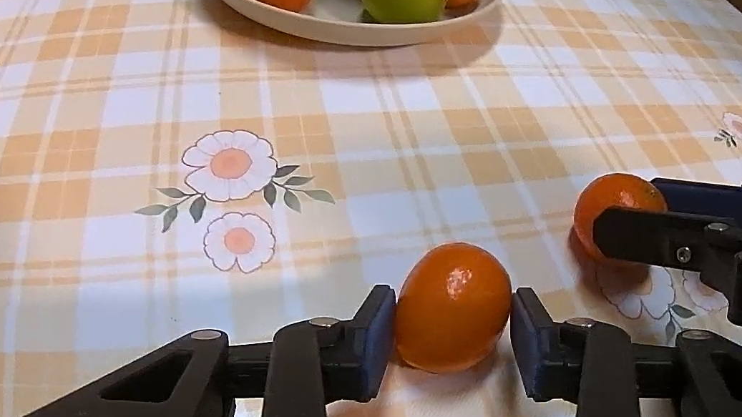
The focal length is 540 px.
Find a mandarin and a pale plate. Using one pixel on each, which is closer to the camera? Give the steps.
Mandarin: pixel (454, 300), depth ≈ 14.5 cm
Pale plate: pixel (319, 22), depth ≈ 24.7 cm
Comparison: 14.5 < 24.7
Closer to the camera: mandarin
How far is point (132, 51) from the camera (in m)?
0.236
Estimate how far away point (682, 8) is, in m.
0.444
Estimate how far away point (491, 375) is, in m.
0.175
